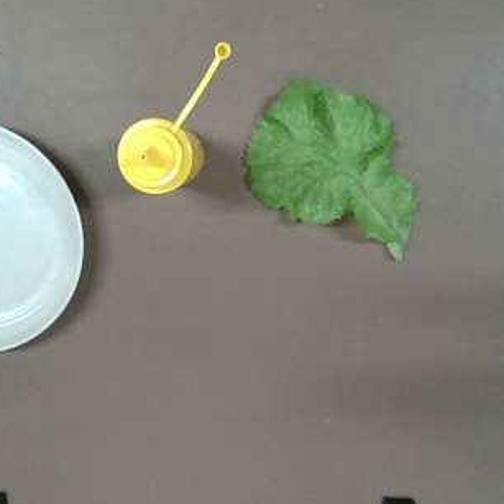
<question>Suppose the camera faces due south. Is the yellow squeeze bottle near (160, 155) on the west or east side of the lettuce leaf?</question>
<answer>East</answer>
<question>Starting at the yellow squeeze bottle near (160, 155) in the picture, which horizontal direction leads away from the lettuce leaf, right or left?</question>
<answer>Left</answer>
